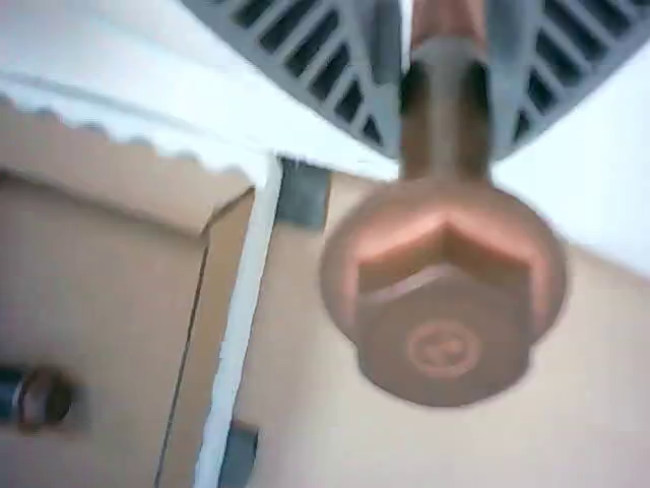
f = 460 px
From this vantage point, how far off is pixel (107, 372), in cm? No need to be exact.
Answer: 25cm.
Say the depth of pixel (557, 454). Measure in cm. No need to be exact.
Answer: 26cm.
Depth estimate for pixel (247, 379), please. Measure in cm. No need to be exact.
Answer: 26cm.
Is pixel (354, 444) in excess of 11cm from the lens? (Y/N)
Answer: Y.
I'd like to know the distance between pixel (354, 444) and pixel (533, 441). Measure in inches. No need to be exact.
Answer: 4in.
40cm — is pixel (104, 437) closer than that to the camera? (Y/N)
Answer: Y.
